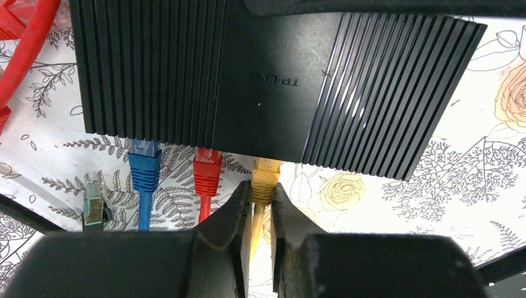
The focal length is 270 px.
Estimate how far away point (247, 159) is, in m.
0.143
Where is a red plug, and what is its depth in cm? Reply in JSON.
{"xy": [207, 158], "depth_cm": 13.0}
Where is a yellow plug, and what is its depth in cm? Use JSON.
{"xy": [265, 173], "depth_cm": 12.9}
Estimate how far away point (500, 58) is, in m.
0.122
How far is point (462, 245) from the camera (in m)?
0.176
